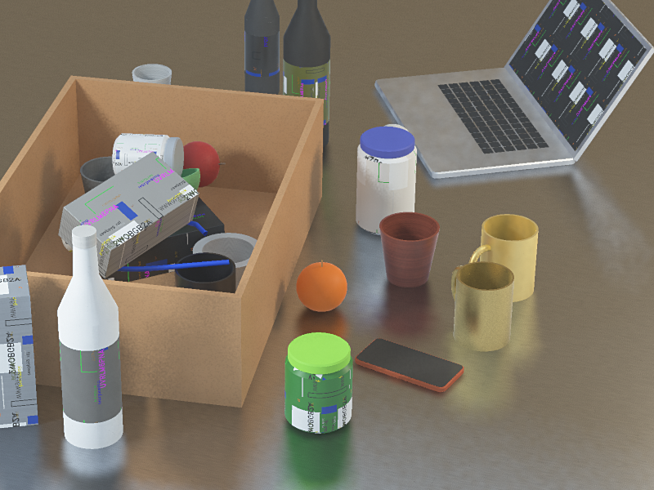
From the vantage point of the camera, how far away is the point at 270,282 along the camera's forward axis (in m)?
2.914

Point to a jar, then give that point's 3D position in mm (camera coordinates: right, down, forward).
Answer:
(318, 383), at (-11, 178, 2698)

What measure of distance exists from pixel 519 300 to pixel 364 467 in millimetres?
473

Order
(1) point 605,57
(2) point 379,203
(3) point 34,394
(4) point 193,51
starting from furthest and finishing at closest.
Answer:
(4) point 193,51 > (1) point 605,57 > (2) point 379,203 > (3) point 34,394

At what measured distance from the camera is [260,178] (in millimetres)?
3298

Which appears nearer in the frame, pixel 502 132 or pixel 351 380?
pixel 351 380

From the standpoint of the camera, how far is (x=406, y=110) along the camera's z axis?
3.549 m

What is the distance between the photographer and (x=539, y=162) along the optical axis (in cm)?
339.4

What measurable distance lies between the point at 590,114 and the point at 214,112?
0.622 m

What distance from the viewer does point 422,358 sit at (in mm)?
2888

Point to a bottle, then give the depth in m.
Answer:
(89,351), 2.633 m

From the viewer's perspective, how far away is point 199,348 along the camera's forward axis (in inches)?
108.60

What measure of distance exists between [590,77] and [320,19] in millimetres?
461

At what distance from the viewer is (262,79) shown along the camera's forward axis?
3592 mm

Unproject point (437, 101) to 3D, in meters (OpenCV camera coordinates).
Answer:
(0.188, -0.244, 3.580)

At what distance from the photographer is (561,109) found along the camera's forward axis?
3.494 meters

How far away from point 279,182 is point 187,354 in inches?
23.31

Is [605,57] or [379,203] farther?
[605,57]

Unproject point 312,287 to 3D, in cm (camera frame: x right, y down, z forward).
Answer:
(-2.0, 6.1, 296.8)
